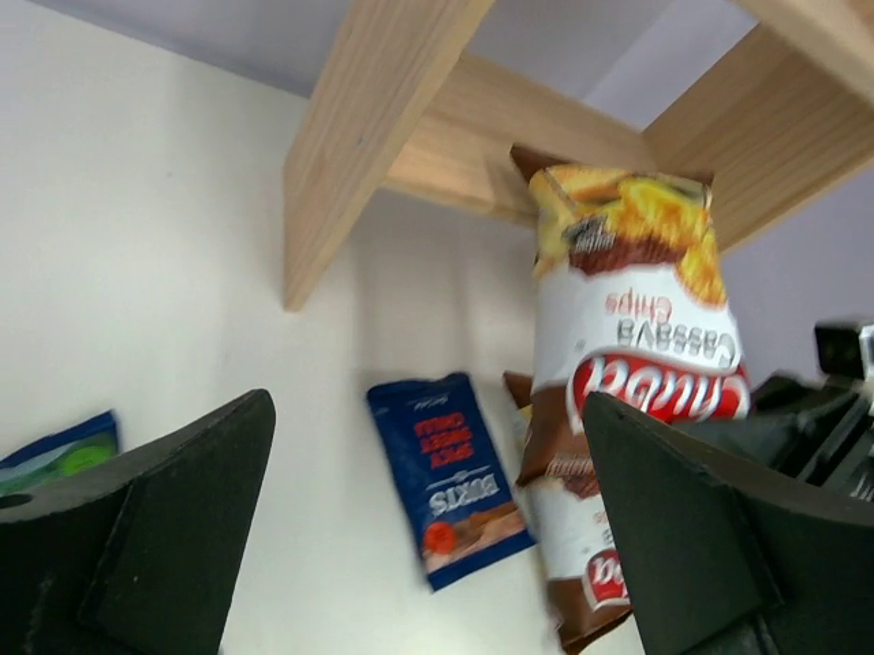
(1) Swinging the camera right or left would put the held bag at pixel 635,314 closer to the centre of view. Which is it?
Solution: Right
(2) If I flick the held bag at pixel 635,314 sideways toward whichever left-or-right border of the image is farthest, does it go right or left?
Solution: Left
